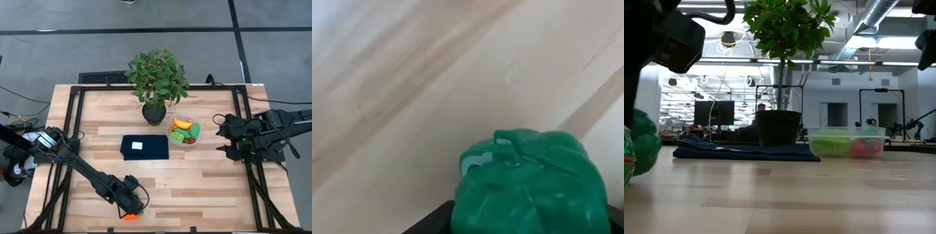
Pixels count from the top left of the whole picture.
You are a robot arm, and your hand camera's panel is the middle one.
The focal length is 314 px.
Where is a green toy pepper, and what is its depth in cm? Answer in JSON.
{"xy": [530, 227], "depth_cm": 7.8}
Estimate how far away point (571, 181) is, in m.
0.083
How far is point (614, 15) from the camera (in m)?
0.118
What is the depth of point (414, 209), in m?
0.113
